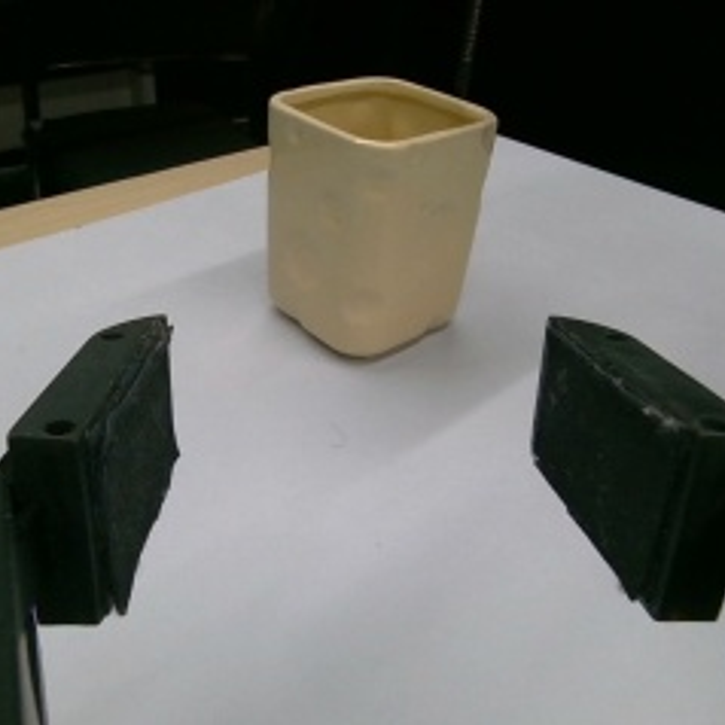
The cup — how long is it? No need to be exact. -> around 138 millimetres
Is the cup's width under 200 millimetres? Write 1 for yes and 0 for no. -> 1
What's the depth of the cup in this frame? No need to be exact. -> around 255 millimetres
